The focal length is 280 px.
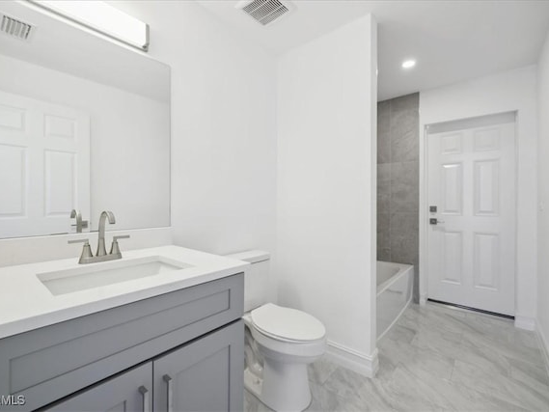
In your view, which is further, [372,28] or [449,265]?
[449,265]

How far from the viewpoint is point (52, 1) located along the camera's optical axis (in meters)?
1.18

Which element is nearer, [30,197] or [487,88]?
[30,197]

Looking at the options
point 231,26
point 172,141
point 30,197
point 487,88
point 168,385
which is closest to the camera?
point 168,385

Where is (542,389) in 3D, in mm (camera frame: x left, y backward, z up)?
(-1625, -1715, -1112)

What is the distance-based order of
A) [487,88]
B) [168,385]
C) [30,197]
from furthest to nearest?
[487,88], [30,197], [168,385]

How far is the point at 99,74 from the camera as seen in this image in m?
1.34

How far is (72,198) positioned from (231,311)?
0.89 metres

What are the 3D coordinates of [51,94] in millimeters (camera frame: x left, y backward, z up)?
(971, -1172, 487)

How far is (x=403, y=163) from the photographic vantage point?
323cm

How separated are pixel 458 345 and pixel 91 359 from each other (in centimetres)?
254

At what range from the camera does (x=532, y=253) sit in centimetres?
254

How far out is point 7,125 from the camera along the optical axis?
3.45ft

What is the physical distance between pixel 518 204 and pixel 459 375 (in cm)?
172

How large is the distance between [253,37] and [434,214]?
8.55 ft

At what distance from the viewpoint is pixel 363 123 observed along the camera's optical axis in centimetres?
184

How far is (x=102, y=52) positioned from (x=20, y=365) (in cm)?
137

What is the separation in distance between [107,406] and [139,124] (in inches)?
49.7

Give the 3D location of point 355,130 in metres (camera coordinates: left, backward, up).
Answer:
(-0.55, -1.88, 0.51)

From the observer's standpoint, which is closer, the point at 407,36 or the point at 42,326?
the point at 42,326

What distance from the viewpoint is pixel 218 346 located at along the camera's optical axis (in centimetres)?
102

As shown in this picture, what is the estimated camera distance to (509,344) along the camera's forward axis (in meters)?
2.24

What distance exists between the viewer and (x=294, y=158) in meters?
2.25
